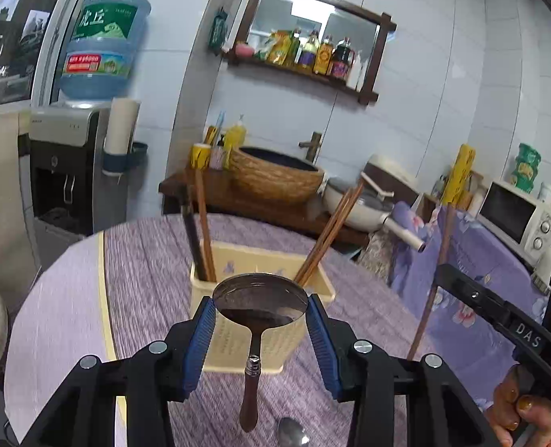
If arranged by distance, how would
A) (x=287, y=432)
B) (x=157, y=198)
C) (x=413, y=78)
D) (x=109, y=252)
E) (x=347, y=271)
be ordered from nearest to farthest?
(x=287, y=432)
(x=109, y=252)
(x=347, y=271)
(x=157, y=198)
(x=413, y=78)

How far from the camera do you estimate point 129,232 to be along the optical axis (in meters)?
0.470

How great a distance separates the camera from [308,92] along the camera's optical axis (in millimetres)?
1077

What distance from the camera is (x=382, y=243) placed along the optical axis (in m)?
0.888

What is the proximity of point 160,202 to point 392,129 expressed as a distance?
118.3 centimetres

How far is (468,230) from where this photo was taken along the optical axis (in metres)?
0.865

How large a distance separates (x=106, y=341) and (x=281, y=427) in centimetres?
24.6

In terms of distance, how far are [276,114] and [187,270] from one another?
951mm

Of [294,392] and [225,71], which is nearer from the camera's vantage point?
[294,392]

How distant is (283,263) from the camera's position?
0.285 m

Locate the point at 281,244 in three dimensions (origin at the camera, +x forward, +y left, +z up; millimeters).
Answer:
(630, -16, -54)

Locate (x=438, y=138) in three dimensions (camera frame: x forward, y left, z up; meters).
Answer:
(1.135, -0.952, 0.507)

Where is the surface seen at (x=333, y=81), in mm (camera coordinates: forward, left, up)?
(966, -271, 648)

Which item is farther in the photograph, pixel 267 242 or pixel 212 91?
pixel 212 91

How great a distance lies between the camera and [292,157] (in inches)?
44.23

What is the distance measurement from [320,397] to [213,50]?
1097 mm

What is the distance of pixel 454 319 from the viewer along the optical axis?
748 millimetres

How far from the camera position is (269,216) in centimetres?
82.8

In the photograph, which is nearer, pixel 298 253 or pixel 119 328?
pixel 119 328

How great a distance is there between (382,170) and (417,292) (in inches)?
21.27

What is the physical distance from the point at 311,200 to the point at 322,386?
843mm

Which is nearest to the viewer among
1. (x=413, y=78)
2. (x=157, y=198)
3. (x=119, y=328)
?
(x=119, y=328)

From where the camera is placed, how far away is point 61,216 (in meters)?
0.658
